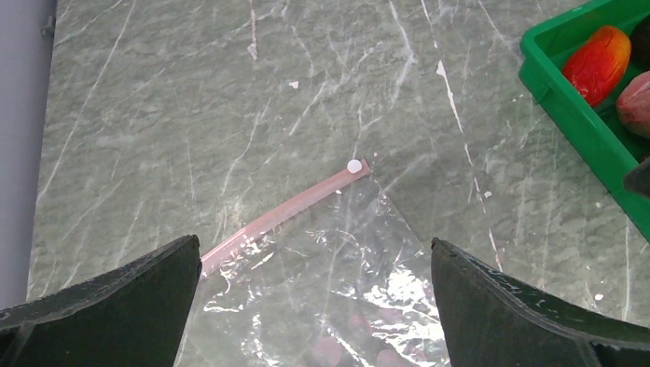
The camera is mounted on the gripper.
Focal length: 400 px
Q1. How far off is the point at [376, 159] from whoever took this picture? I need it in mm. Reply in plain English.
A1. Seen from the camera, the point at [376, 159] lies at a depth of 451mm.

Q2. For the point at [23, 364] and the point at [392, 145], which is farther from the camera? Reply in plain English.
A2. Of the two, the point at [23, 364] and the point at [392, 145], the farther is the point at [392, 145].

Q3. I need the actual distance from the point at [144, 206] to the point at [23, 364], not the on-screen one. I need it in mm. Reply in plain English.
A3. The 3D distance between the point at [144, 206] and the point at [23, 364] comes to 425mm.

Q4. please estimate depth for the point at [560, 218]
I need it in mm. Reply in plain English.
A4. The range from the camera to the point at [560, 218] is 408mm.

